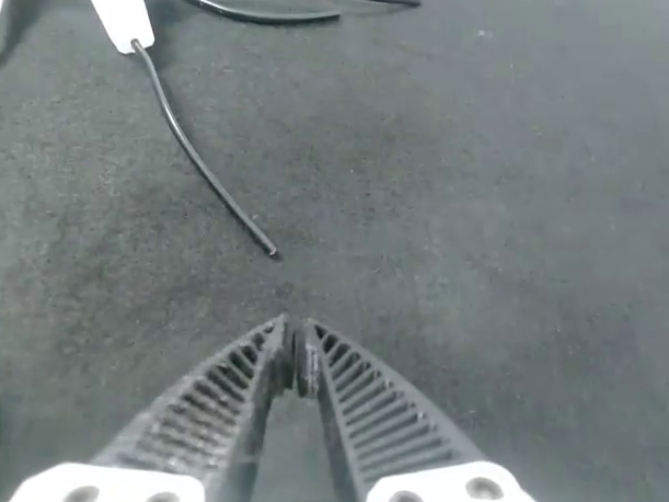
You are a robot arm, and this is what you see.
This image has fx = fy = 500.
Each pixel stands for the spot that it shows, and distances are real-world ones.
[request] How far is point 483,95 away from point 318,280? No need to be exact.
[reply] 13 cm.
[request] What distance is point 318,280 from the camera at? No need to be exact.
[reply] 19 cm.
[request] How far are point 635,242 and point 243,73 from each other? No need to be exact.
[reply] 19 cm.
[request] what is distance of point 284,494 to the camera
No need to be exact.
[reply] 16 cm.
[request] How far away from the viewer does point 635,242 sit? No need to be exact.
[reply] 21 cm.
